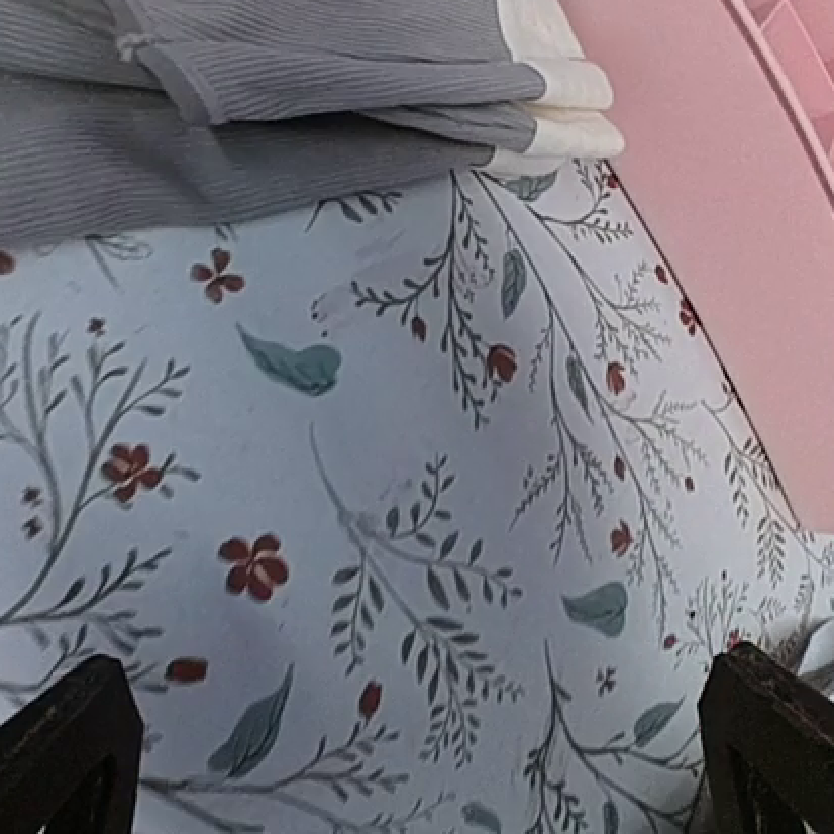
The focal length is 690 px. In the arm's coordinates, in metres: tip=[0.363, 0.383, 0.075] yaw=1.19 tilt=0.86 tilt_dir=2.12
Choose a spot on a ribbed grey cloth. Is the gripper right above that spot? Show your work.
Ribbed grey cloth: at (59, 61)
Where the gripper would land: (255, 624)
Error right in the picture ≈ -0.057 m
Error up in the picture ≈ 0.117 m
Picture right, in the arm's axes = (cos(yaw), sin(yaw)) = (cos(1.19), sin(1.19)) = (0.372, 0.928)
Picture up, in the arm's axes = (-sin(yaw), cos(yaw)) = (-0.928, 0.372)
Move = error right * picture right + error up * picture up = -0.057 * (0.372, 0.928) + 0.117 * (-0.928, 0.372) = (-0.130, -0.009) m
New position = tip + move = (0.363, 0.383) + (-0.130, -0.009) = (0.233, 0.374) m
Distance to move = sqrt((-0.130)^2 + (-0.009)^2) = 0.130 m
Lined up (within 0.02 m)? 0.130 >= 0.02, so no
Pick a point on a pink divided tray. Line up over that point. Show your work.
Pink divided tray: at (778, 168)
Where the gripper would land: (255, 624)
Error right in the picture ≈ 0.143 m
Error up in the picture ≈ 0.125 m
Picture right, in the arm's axes = (cos(yaw), sin(yaw)) = (cos(1.19), sin(1.19)) = (0.372, 0.928)
Picture up, in the arm's axes = (-sin(yaw), cos(yaw)) = (-0.928, 0.372)
Move = error right * picture right + error up * picture up = 0.143 * (0.372, 0.928) + 0.125 * (-0.928, 0.372) = (-0.063, 0.179) m
New position = tip + move = (0.363, 0.383) + (-0.063, 0.179) = (0.300, 0.562) m
Distance to move = sqrt((-0.063)^2 + 0.179^2) = 0.190 m
Already lined up (within 0.02 m)? 0.190 >= 0.02, so no
